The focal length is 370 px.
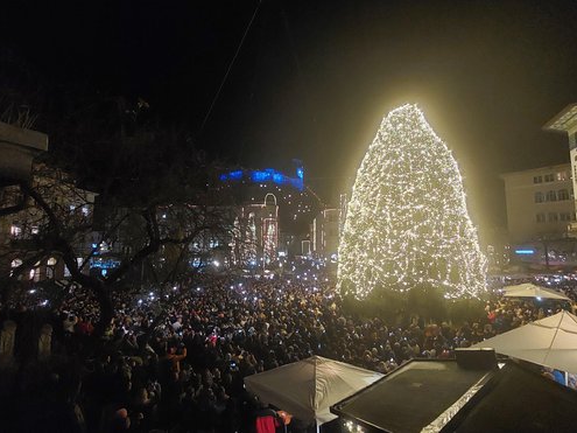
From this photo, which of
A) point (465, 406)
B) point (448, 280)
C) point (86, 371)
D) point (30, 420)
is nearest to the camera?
point (465, 406)

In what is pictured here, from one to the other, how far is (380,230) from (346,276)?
3.09 meters

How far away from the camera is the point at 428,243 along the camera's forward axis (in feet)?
58.6

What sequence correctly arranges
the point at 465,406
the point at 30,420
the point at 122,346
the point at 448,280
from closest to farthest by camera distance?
the point at 465,406
the point at 30,420
the point at 122,346
the point at 448,280

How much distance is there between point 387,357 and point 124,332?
8739 mm

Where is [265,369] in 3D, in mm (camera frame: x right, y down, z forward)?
(-610, 4127, 10093)

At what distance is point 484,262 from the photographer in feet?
60.8

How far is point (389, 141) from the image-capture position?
19168 mm

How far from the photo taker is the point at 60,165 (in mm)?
11967

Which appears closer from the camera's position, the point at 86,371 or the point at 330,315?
the point at 86,371

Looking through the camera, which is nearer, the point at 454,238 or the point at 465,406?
the point at 465,406

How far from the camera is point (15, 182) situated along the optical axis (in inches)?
88.8

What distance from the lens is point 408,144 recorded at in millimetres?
18742

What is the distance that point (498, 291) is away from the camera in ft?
83.2

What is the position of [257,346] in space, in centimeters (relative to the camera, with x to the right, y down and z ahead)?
(-94, 395, 1141)

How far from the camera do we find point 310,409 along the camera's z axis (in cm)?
581

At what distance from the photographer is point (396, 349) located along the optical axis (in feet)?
37.1

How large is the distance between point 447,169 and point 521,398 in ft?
58.5

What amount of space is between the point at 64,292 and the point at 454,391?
1041cm

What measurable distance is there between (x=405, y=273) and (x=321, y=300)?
5034 millimetres

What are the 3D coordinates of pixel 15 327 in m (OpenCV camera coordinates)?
(-8.01, 3.27, 11.45)

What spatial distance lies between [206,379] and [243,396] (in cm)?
101

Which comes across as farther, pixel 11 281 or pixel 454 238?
pixel 454 238
